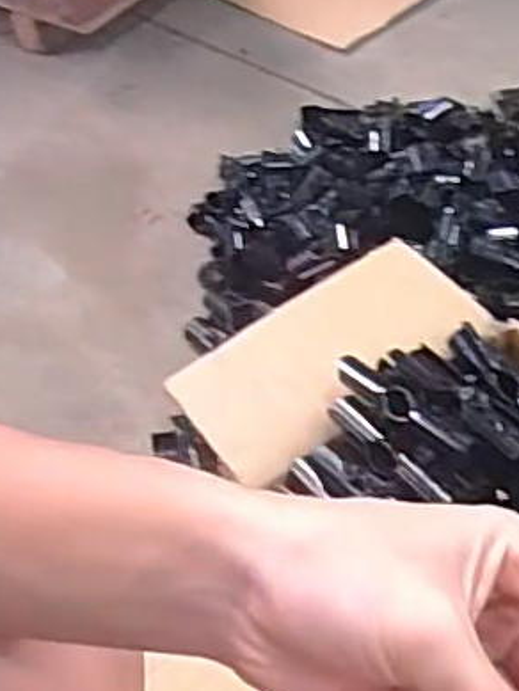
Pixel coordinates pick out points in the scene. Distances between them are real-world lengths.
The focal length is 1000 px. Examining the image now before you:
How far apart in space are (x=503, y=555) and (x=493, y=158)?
0.853 meters

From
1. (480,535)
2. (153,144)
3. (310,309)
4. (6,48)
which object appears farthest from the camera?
(6,48)

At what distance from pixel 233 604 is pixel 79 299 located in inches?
32.87

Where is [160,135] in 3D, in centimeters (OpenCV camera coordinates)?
(-13.1, -27.9, 130.3)

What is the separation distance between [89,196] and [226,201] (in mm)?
202

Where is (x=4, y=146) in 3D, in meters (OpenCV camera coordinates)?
(-0.340, -0.267, 1.317)

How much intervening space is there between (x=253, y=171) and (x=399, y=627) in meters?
0.937

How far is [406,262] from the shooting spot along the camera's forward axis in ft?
2.909

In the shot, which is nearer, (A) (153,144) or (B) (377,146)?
(B) (377,146)

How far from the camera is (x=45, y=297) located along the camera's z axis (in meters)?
1.141

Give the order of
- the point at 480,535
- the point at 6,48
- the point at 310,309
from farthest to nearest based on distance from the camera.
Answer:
the point at 6,48, the point at 310,309, the point at 480,535

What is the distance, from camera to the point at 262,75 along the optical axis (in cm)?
136.2

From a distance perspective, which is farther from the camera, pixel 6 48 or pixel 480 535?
pixel 6 48

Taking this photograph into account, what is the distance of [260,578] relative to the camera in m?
0.316

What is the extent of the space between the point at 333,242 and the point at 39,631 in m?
0.710

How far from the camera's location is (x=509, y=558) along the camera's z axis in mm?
320

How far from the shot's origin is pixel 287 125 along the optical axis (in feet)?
4.085

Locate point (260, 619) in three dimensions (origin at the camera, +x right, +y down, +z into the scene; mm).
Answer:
(0, 84, 321)

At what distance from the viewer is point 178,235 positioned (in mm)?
1165

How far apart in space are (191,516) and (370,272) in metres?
0.574

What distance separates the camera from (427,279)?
34.10 inches

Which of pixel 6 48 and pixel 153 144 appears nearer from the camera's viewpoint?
pixel 153 144

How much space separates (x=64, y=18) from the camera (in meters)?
1.368
